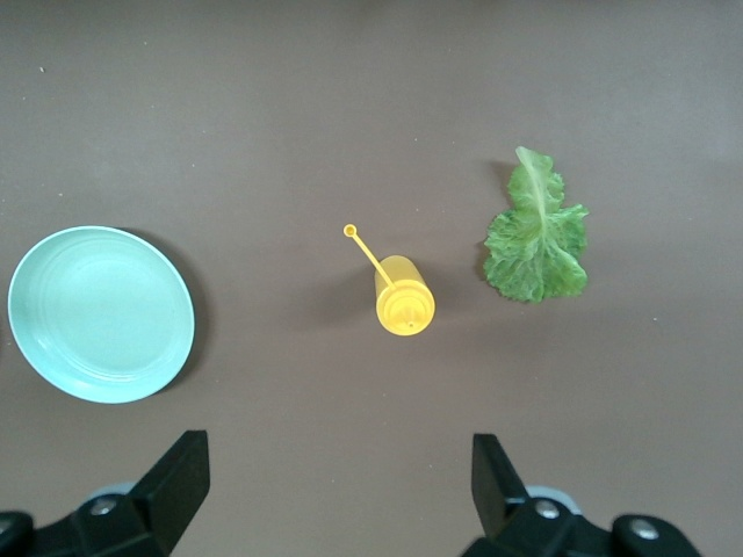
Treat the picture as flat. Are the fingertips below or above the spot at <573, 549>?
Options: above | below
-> above
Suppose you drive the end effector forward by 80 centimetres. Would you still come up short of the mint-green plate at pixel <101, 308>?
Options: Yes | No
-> No
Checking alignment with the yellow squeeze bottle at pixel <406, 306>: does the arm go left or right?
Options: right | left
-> right
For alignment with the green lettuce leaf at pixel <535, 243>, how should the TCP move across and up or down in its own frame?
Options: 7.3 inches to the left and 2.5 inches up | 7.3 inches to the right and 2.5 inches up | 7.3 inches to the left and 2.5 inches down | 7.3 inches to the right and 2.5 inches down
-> 7.3 inches to the right and 2.5 inches up
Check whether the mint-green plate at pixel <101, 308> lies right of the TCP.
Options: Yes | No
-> No
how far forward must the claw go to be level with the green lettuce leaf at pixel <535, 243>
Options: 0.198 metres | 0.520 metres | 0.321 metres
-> 0.321 metres
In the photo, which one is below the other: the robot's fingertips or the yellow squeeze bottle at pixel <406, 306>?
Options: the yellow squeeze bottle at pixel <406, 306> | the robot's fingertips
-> the robot's fingertips
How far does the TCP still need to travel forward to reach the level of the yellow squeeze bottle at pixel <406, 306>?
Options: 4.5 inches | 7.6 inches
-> 7.6 inches
